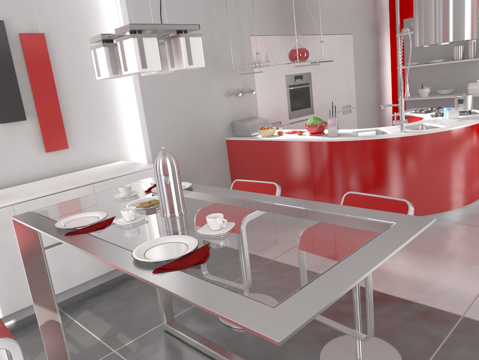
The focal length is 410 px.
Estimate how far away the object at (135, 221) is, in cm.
171.1
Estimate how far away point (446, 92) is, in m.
6.580
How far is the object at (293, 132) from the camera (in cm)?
469.1
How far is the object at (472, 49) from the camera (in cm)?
604.3
